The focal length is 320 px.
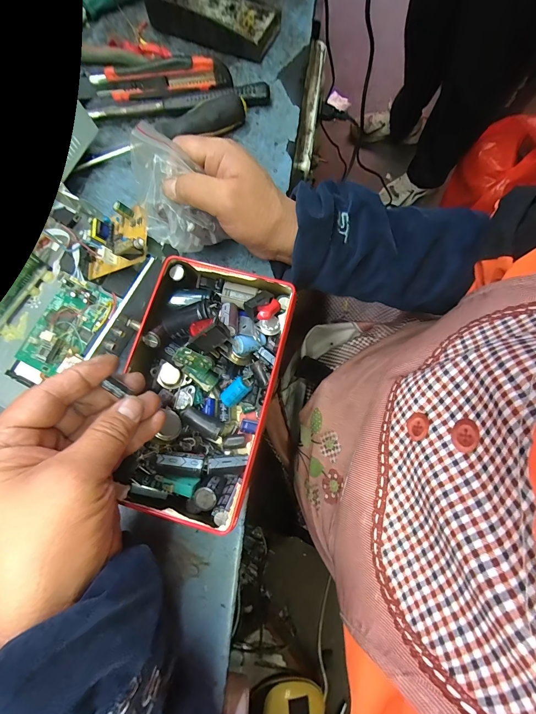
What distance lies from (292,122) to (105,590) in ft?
1.564

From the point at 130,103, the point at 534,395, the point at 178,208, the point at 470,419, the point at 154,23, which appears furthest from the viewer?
the point at 154,23

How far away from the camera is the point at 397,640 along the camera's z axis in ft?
0.559

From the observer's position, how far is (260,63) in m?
0.414

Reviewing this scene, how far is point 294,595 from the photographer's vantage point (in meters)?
1.006

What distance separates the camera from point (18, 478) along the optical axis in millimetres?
161

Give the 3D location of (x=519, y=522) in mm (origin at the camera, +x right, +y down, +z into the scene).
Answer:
(99, 65, 126)

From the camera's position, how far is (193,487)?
25.4 centimetres

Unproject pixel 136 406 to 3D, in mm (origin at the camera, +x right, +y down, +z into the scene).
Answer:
(-88, 33, 216)

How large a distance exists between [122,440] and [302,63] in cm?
51.1

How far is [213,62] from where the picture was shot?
0.376 metres

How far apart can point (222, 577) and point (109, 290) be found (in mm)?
299

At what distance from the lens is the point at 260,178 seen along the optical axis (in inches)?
10.86

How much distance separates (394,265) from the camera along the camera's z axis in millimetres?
314

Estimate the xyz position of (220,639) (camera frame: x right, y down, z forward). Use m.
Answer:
(-0.040, 0.237, 0.269)

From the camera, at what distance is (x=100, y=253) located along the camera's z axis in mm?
301

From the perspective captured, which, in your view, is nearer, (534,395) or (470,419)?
(534,395)

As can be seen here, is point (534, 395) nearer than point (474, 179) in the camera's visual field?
Yes

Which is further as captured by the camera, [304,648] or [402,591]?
[304,648]

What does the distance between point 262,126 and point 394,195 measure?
1054mm

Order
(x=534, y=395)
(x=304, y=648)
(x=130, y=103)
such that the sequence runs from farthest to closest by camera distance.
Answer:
(x=304, y=648) → (x=130, y=103) → (x=534, y=395)

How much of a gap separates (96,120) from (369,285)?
15.07 inches

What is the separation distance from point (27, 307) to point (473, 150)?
4.310ft
